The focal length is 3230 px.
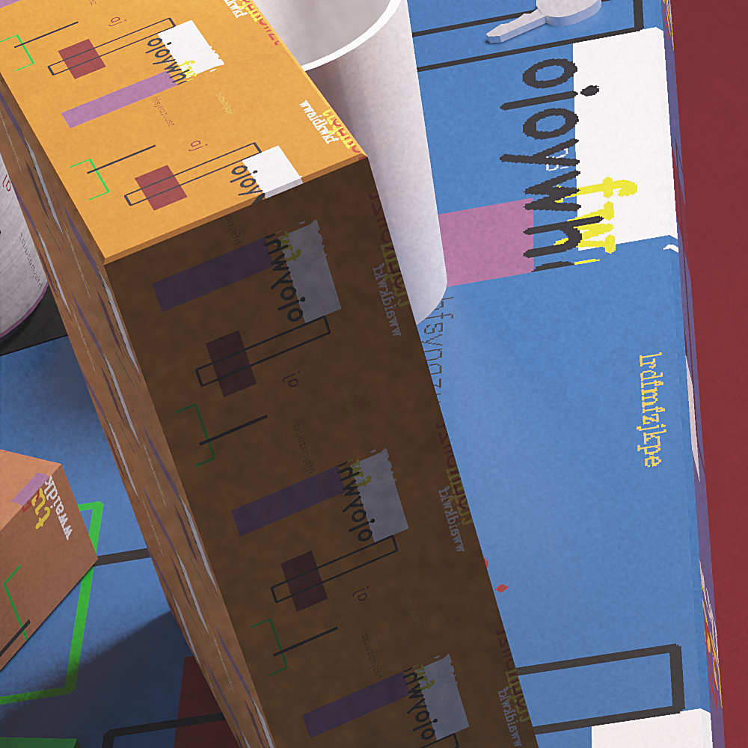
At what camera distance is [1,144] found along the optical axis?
2.478 feet

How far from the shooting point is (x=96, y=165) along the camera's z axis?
2.104 ft

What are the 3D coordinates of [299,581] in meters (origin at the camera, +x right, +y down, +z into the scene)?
(-0.015, 0.043, 0.670)

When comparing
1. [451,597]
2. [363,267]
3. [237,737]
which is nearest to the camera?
[363,267]

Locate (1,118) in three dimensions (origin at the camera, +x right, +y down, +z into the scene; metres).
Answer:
(-0.083, -0.057, 0.722)

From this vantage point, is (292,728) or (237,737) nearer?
(292,728)

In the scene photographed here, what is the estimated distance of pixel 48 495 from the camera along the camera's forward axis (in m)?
0.862

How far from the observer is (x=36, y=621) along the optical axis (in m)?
0.866

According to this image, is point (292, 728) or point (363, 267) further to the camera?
point (292, 728)

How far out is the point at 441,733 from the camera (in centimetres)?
70.5

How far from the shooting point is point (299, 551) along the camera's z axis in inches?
26.22

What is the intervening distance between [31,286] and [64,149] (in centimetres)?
33.0

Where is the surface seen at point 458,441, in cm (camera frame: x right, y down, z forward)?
(2.3, 1.9, 89.0)

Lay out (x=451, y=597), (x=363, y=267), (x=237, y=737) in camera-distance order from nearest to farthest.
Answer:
(x=363, y=267), (x=451, y=597), (x=237, y=737)

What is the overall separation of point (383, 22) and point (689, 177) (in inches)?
56.91

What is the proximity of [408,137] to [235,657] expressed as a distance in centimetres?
24.2

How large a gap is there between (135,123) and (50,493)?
231 mm

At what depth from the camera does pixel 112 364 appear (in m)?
0.698

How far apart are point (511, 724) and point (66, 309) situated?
0.151 metres

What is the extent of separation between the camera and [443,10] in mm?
1071

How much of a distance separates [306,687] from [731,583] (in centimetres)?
129.5

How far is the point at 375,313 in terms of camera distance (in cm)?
64.2
